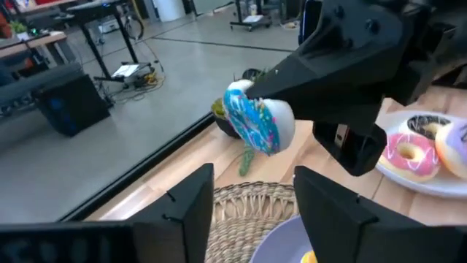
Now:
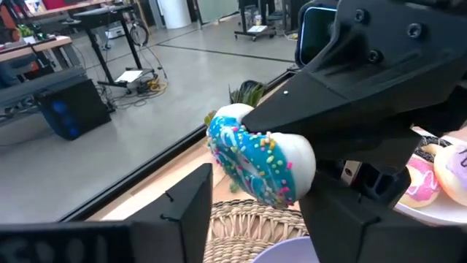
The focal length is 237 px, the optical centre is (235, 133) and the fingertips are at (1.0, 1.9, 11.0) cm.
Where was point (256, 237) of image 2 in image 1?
[268, 215]
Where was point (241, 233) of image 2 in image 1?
[253, 212]
